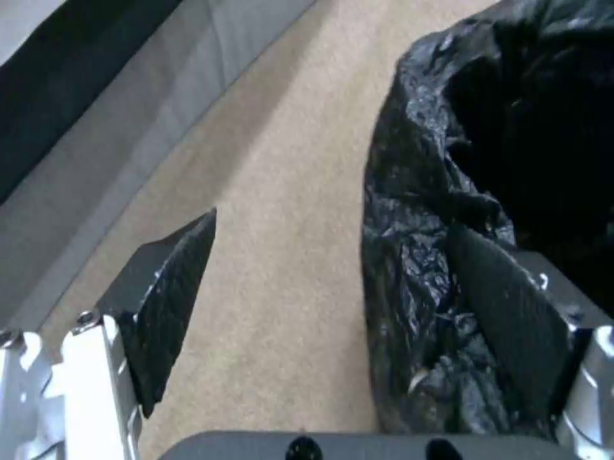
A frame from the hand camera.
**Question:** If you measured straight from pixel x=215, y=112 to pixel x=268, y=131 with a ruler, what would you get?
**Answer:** 3.8 inches

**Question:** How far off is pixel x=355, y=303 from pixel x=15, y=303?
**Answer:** 15.8 inches

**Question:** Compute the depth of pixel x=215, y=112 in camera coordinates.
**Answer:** 21.1 inches

